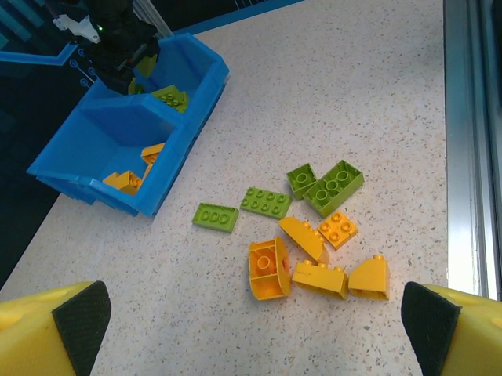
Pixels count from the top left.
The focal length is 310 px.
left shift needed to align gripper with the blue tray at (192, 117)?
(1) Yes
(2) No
1
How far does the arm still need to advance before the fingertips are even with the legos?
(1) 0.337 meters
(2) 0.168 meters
2
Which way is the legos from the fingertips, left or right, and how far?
Right 0.012 meters
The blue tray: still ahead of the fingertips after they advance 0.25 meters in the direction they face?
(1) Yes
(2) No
1
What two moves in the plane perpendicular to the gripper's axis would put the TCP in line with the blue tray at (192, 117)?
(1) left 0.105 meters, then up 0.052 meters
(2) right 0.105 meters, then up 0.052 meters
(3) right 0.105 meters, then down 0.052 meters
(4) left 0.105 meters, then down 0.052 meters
4
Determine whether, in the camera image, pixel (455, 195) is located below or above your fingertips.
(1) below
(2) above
2
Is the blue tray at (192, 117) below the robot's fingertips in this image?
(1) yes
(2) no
2
